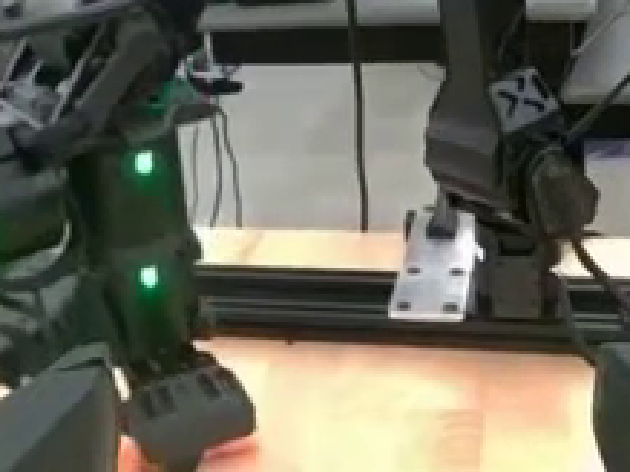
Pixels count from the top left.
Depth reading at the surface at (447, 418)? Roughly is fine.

56cm

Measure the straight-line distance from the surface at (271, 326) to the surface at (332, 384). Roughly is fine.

8cm

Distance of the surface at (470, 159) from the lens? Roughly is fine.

58cm

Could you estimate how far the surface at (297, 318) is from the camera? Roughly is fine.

65cm

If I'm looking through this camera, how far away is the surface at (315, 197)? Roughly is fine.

284cm

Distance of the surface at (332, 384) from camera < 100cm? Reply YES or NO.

YES

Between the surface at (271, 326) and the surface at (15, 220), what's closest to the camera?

The surface at (15, 220)

